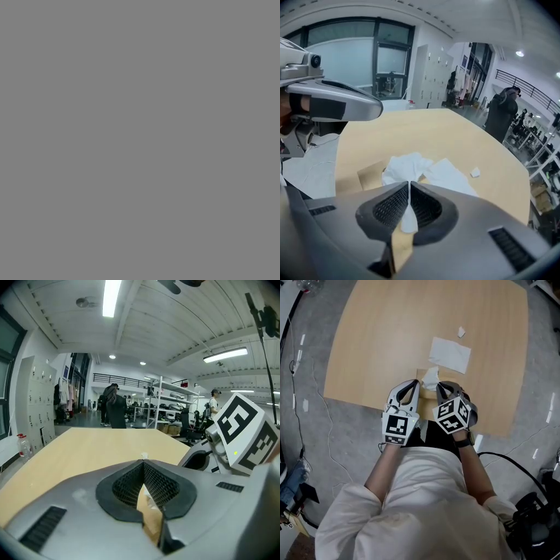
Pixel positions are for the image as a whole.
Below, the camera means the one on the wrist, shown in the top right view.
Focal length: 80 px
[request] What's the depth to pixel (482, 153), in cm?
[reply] That's 39.2 cm.
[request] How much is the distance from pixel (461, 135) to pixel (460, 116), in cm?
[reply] My estimate is 38.3 cm.
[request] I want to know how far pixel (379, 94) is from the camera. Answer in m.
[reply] Maybe 1.947 m.
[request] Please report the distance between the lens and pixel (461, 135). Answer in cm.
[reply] Somewhere near 49.3 cm.
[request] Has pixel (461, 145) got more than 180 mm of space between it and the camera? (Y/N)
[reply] Y
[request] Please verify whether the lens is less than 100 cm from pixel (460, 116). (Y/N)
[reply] Y
